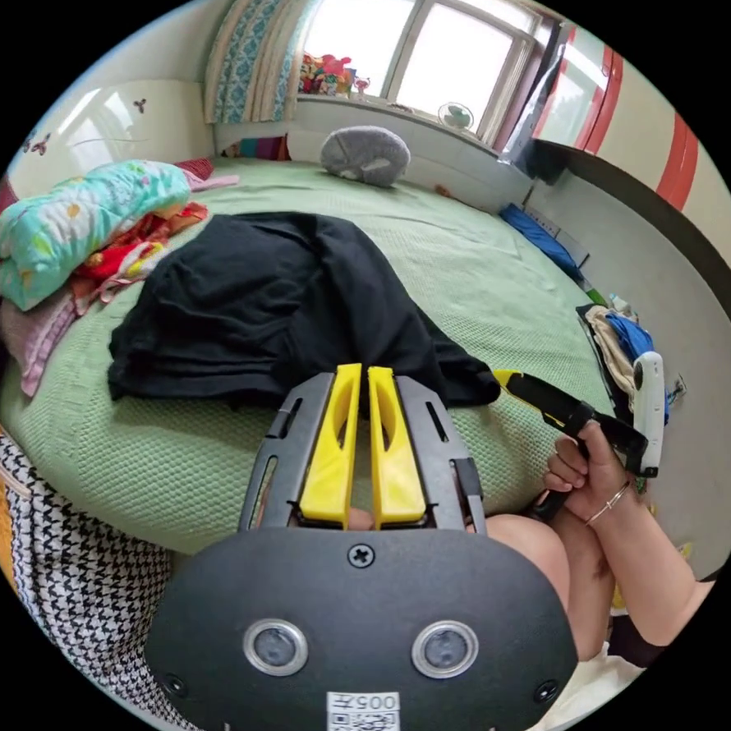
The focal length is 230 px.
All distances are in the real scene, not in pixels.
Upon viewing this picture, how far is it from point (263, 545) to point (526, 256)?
47.24 inches

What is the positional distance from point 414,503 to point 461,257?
0.625 metres

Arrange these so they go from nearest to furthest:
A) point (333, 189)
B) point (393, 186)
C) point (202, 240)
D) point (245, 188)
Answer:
point (202, 240), point (245, 188), point (333, 189), point (393, 186)

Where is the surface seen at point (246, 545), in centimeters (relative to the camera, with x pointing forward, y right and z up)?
(4.3, -3.1, -4.6)

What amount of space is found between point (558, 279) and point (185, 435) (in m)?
1.314

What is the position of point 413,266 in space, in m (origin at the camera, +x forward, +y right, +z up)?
(0.440, 0.097, 0.201)

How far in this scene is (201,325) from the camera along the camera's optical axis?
21.2 centimetres

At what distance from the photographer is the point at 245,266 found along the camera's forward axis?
272 millimetres

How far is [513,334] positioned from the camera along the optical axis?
1.298ft

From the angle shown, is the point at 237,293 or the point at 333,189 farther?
the point at 333,189

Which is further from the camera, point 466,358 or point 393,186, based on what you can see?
point 393,186

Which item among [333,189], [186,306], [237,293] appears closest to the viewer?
[186,306]

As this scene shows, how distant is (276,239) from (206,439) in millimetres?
308

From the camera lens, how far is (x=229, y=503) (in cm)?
16.5

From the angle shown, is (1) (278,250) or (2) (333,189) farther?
(2) (333,189)

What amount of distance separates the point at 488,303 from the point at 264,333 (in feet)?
1.409

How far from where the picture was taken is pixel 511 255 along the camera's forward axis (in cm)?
72.2

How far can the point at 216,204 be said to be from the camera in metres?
0.516

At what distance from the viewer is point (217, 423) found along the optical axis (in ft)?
0.644

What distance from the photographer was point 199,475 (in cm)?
16.7

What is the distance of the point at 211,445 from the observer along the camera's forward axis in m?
0.184

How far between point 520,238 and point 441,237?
914mm

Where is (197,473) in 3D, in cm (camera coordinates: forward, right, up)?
(16.7, -15.9, -9.9)
